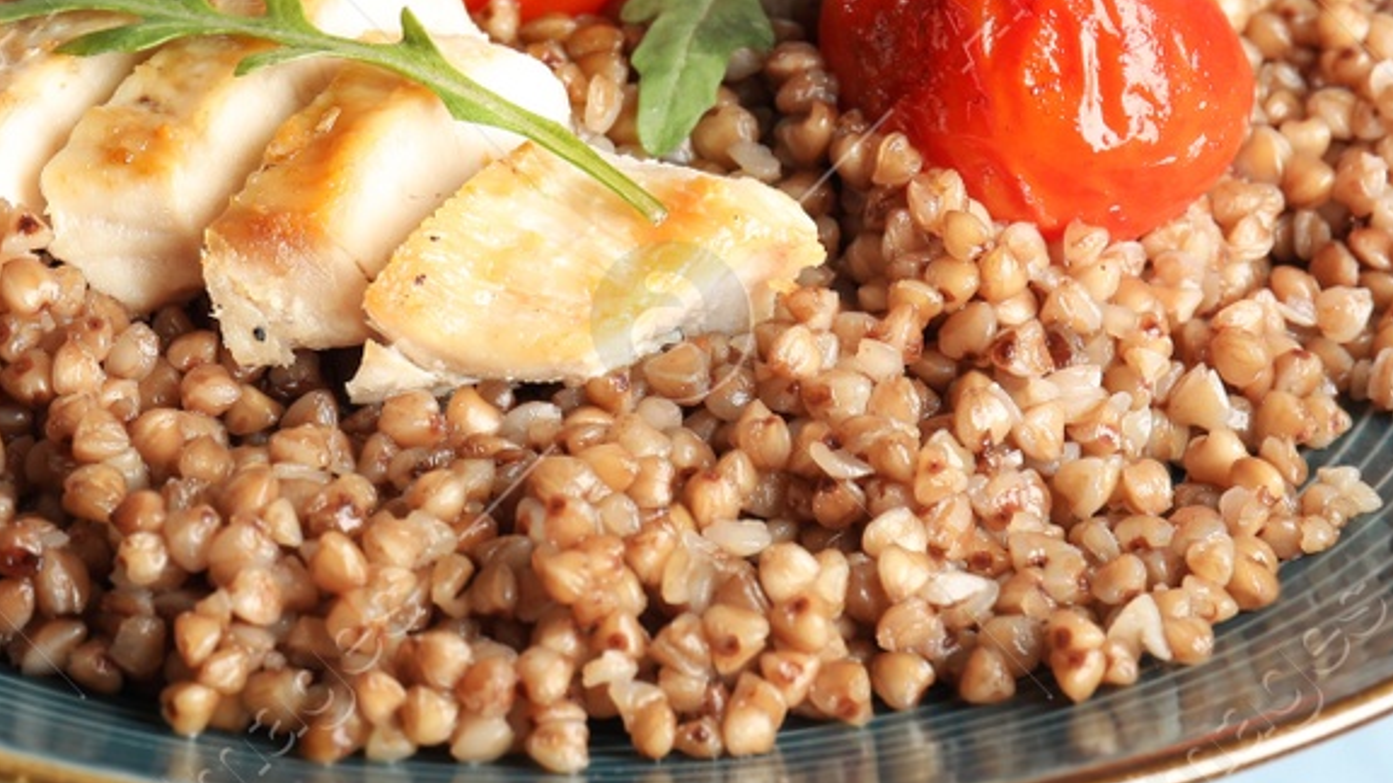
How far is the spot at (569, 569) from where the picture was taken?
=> 36.9 centimetres
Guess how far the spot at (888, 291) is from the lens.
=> 39.9 centimetres
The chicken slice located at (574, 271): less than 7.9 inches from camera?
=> No
